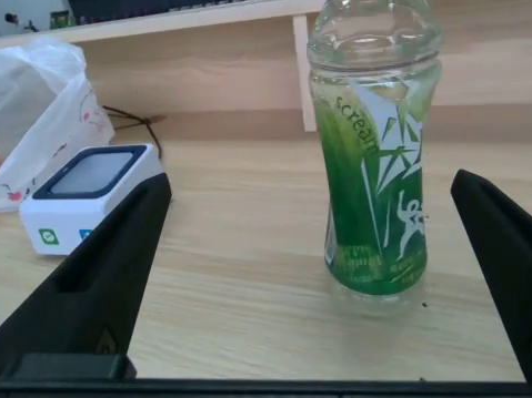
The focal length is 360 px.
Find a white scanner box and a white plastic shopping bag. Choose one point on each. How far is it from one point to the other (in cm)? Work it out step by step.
White scanner box: at (88, 199), depth ≈ 32.1 cm
White plastic shopping bag: at (29, 81), depth ≈ 58.9 cm
Gap across the image ≈ 31.2 cm
Depth gap = 58.9 − 32.1 = 26.8 cm
Total distance = √(gap across the image² + depth gap²) = √(31.2² + 26.8²) = 41.1 cm
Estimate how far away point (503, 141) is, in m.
0.409
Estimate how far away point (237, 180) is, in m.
0.441
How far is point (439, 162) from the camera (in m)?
0.399
